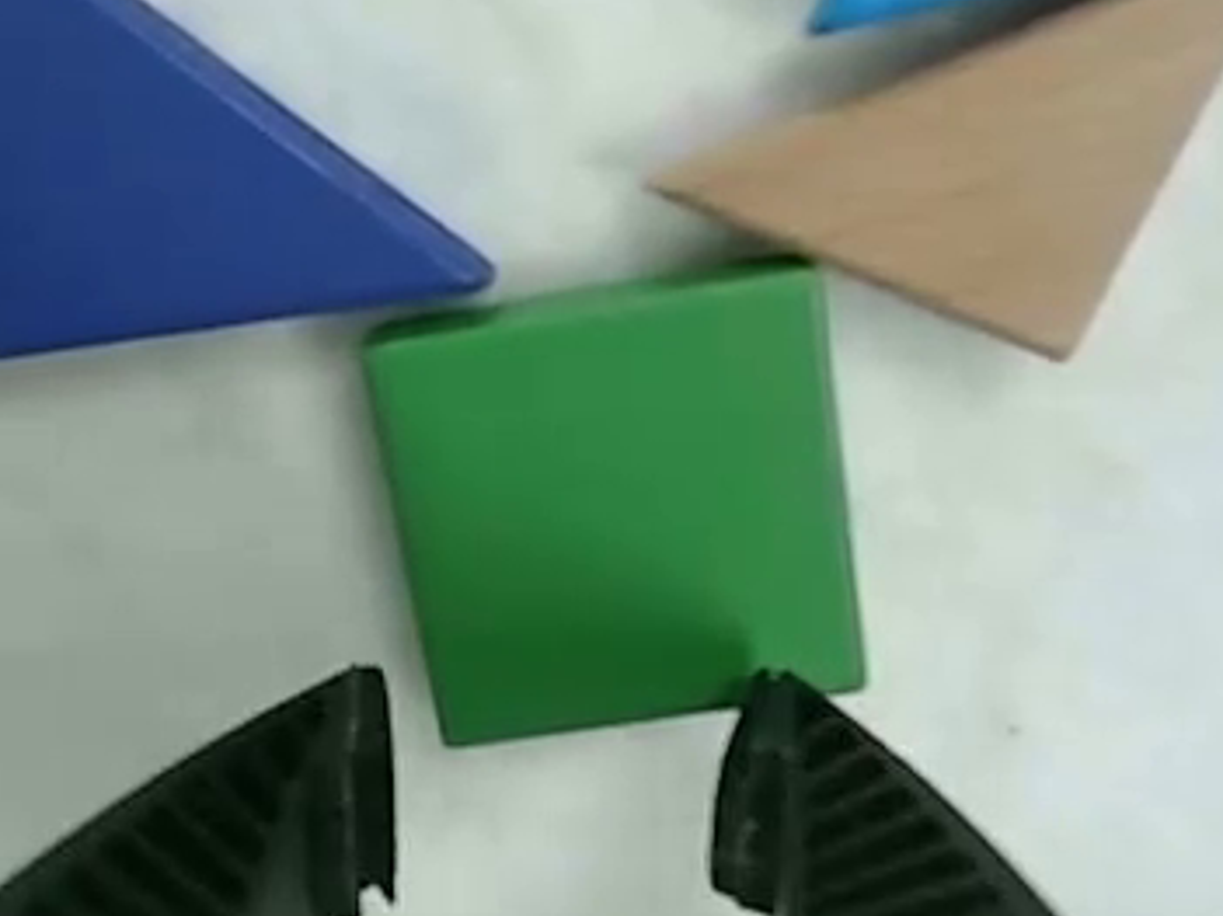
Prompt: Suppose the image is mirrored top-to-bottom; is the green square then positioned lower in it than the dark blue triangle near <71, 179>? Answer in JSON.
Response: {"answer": "no"}

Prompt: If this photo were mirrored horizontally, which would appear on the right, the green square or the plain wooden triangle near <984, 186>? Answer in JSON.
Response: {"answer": "the green square"}

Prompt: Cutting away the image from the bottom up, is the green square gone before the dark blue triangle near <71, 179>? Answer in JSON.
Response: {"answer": "yes"}

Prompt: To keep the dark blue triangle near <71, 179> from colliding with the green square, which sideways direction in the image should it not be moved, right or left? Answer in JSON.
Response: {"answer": "right"}

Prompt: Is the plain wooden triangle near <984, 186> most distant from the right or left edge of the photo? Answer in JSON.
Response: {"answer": "left"}

